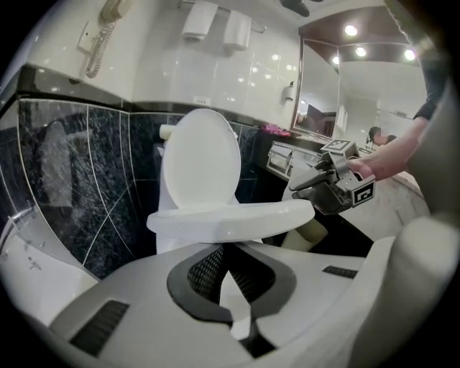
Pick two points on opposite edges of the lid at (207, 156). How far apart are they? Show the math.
True size: about 34.7 cm
Opposite edges: (162, 161), (239, 154)
Apparent size = sqrt((239 - 162)^2 + (161 - 154)^2) = 77 px
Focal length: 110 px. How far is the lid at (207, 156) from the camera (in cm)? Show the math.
Distance = focal length * true size / apparent size = 110 * 34.7 / 77 = 49.6 cm
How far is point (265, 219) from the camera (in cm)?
9.1
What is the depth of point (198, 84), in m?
0.484
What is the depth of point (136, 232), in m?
0.535
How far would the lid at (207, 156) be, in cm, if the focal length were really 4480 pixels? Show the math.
Distance = focal length * true size / apparent size = 4480 * 34.7 / 77 = 2018.9 cm
